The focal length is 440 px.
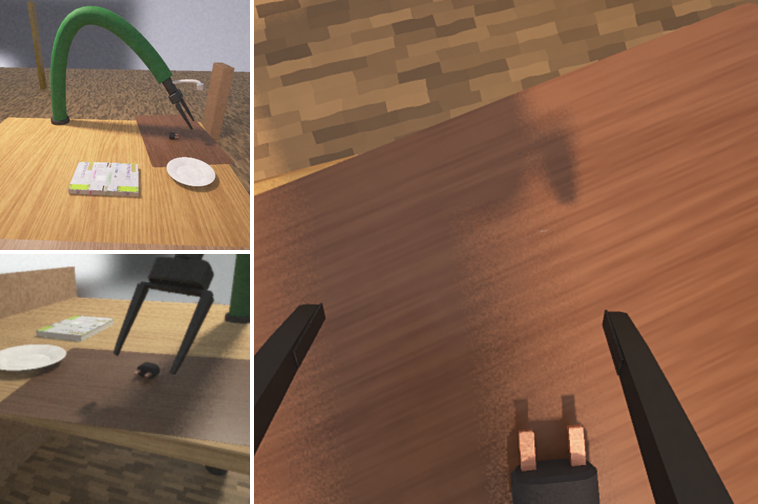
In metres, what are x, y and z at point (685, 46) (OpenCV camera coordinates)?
(0.094, -0.107, 0.234)

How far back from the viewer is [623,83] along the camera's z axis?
0.229 meters

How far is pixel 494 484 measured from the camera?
203 millimetres

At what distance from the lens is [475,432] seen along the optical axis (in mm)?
204

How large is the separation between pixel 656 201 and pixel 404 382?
5.93 inches

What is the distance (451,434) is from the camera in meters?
0.203

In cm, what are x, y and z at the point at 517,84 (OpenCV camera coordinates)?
(2.1, -32.7, 86.5)

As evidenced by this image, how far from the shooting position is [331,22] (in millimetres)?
847

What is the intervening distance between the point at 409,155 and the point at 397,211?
2.9cm

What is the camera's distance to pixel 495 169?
8.60 inches

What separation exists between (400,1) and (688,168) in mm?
834

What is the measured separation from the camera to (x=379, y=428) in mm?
201

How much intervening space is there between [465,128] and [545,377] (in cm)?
12.7

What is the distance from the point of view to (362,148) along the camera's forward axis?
826 mm

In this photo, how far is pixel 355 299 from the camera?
0.206m

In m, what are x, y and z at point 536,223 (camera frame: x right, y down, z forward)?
(0.015, -0.014, 0.217)
